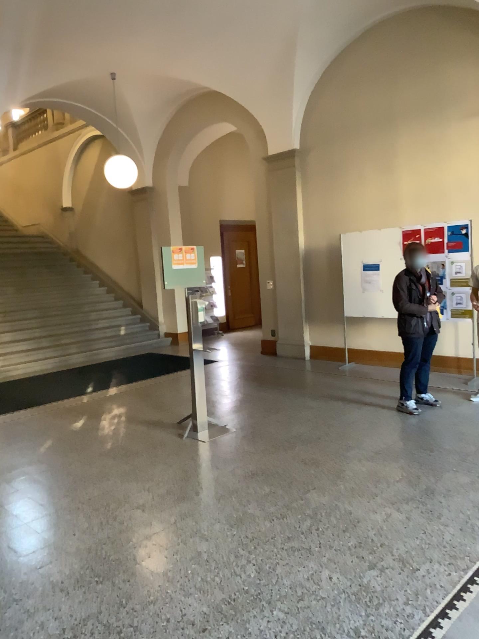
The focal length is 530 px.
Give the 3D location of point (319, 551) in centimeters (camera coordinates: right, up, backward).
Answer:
(44, -131, -292)

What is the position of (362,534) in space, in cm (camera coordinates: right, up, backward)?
(71, -128, -307)

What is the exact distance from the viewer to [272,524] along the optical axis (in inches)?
128

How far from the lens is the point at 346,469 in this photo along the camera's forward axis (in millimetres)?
4004

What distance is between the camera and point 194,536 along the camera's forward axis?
3.16 metres

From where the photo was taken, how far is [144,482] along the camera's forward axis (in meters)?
4.00

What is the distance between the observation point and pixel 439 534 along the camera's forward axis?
3.02 meters

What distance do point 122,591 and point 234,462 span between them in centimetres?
172

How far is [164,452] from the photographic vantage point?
15.1ft

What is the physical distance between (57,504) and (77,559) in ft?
2.64

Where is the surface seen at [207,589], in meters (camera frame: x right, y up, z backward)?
(-0.16, -1.37, -2.65)

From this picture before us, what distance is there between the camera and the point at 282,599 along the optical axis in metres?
2.54

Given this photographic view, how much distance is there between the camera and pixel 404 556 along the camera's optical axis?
2.82 meters

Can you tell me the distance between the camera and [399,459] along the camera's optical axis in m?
4.12
